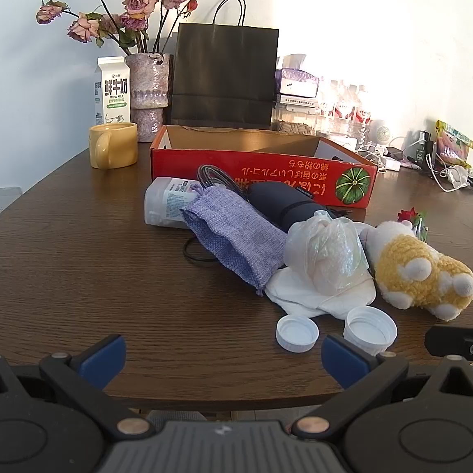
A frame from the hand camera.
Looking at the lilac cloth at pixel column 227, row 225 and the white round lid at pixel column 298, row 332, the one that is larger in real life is the lilac cloth.
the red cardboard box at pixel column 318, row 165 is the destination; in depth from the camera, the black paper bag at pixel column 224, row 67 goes closer
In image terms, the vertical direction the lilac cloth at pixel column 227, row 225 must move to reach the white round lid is down.
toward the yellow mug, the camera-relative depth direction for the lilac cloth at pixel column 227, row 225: farther
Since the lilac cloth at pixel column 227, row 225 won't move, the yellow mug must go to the right in the image to meet it.
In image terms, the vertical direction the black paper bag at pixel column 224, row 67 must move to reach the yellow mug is down.
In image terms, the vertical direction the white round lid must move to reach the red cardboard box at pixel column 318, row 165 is up.
